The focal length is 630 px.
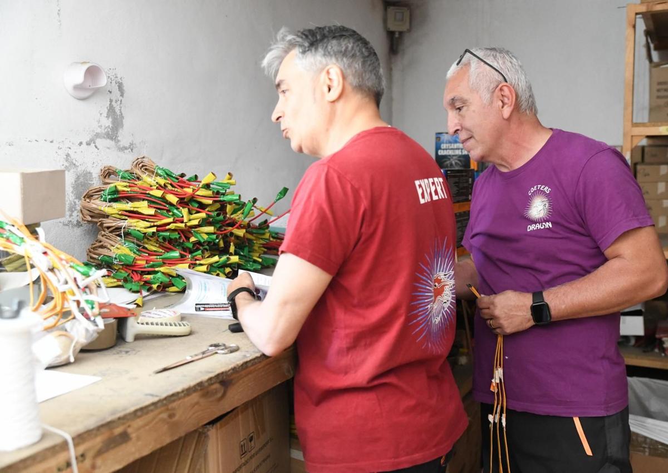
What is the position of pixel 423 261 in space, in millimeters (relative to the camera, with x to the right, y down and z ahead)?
(173, 49, 1219)

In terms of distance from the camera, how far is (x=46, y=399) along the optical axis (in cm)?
101

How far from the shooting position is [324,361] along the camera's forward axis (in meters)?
1.22

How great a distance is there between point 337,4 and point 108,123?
1853 mm

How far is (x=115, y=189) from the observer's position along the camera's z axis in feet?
6.36

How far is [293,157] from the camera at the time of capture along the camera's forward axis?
10.6ft

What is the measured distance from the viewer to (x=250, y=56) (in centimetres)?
286

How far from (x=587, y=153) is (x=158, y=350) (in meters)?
1.13

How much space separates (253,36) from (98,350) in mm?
1960

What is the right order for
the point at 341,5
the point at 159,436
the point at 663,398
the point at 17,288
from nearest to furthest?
1. the point at 159,436
2. the point at 17,288
3. the point at 663,398
4. the point at 341,5

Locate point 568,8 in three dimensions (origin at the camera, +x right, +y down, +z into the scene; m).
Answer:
(1.39, -1.35, 3.71)

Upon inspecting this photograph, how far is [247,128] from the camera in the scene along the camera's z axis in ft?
9.40

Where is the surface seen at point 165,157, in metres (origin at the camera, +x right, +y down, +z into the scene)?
(-0.65, -0.30, 2.40)

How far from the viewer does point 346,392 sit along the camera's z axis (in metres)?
1.21

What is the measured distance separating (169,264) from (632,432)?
1.94m

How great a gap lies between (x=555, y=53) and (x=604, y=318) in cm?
257

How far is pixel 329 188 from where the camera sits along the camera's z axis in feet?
3.60

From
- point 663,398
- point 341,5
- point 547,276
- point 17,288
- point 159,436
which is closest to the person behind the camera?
point 159,436

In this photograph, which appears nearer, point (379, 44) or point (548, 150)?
point (548, 150)

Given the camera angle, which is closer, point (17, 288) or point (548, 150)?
point (17, 288)

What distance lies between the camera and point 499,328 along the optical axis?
5.49 ft

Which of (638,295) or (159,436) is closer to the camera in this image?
(159,436)

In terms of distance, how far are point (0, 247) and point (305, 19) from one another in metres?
2.45
